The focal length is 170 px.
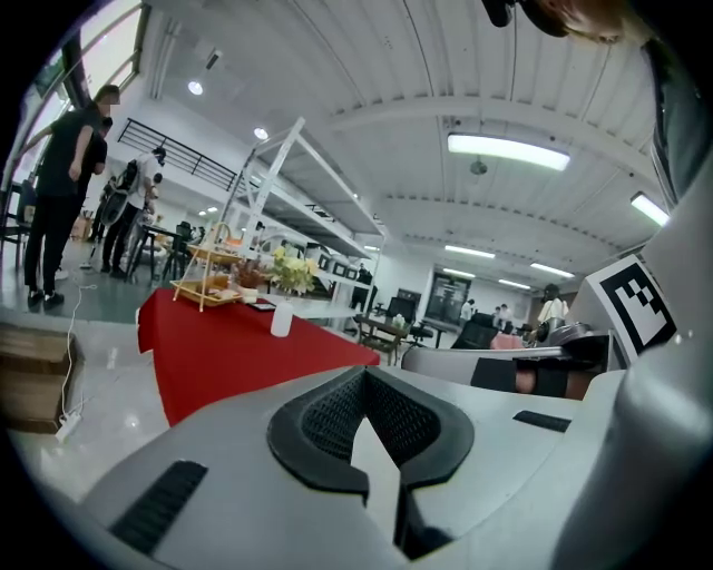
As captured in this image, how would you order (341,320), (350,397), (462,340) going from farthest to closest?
1. (341,320)
2. (462,340)
3. (350,397)

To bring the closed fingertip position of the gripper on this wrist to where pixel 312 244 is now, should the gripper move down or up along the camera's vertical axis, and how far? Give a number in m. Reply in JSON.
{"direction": "up", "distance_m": 0.423}

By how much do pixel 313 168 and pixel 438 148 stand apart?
5.180 ft

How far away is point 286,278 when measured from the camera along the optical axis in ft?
1.825

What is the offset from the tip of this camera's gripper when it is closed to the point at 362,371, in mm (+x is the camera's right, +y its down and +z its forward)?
(-7, 2, -11)

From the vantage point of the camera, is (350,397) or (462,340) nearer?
(350,397)

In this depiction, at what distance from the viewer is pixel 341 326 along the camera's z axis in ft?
9.096

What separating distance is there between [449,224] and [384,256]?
202.4 centimetres

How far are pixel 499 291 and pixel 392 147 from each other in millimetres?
5066

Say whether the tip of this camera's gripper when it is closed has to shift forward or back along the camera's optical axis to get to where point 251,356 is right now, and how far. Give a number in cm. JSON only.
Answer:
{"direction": "forward", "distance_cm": 24.5}

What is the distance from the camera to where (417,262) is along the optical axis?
4732 mm

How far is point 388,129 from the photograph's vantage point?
1.569 m

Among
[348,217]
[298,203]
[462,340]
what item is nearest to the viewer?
[298,203]

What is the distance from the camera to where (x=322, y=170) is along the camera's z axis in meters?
1.231

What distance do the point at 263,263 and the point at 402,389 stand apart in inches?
35.51

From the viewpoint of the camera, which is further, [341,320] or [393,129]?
[341,320]

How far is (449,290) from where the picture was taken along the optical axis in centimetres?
473.2

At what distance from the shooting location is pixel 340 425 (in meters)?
0.076

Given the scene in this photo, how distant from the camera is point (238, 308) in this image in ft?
2.069

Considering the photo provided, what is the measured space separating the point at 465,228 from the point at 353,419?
4.169 m

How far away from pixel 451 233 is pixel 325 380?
14.721 ft

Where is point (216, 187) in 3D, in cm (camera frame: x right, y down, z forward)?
(-434.6, -291.4, 375.6)

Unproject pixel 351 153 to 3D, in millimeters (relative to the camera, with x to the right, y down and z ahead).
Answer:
(-135, -1915, 2101)

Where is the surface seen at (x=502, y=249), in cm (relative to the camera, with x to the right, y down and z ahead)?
(363.3, -86.8, 352.0)

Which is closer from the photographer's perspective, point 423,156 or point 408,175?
point 423,156

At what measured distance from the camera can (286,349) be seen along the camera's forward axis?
0.461 m

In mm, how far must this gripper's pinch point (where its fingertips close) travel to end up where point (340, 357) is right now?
451
